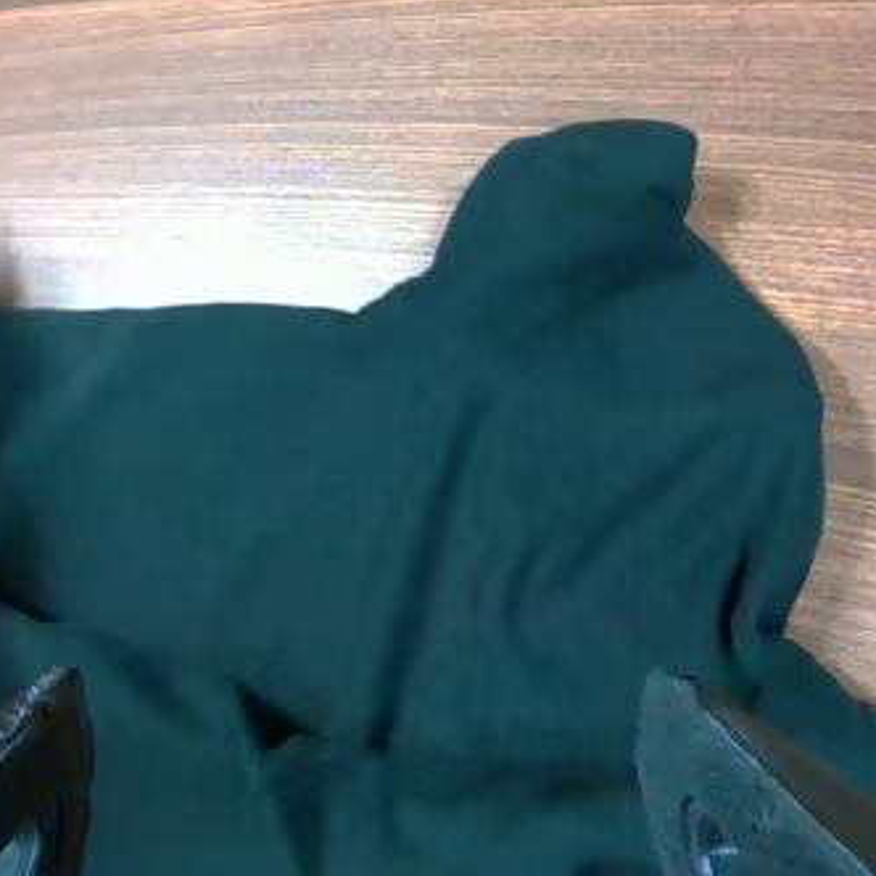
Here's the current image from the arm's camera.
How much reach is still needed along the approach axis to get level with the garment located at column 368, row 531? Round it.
9 inches
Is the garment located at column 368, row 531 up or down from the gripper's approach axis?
Down
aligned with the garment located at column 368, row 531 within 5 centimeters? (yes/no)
No
